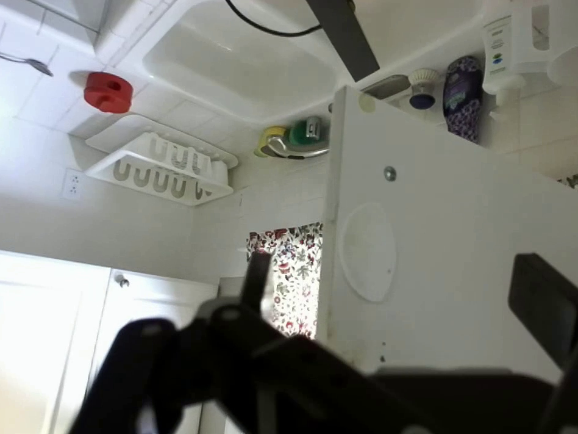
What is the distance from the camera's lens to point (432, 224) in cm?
26.9

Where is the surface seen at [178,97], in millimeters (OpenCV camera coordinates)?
(-325, -351, 1338)

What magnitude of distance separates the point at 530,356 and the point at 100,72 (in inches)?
49.88

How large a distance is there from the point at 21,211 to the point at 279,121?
94.5 cm

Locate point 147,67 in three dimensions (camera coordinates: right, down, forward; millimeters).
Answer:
(-378, -400, 1217)

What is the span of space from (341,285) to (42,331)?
1.29 m

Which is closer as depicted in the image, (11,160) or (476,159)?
(476,159)

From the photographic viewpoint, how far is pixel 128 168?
70.92 inches

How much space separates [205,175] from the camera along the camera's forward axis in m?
1.68

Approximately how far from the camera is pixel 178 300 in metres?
1.55

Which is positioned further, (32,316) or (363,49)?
(32,316)

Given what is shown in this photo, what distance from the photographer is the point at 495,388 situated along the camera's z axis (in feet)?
0.29

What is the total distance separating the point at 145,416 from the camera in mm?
83

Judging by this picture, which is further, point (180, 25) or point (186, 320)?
point (186, 320)

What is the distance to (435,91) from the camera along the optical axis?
3.436 feet

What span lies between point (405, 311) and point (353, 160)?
0.292 ft

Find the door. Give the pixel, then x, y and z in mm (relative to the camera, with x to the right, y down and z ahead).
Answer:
(467,231), at (115, 9, 284)

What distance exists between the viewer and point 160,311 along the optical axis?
4.918ft
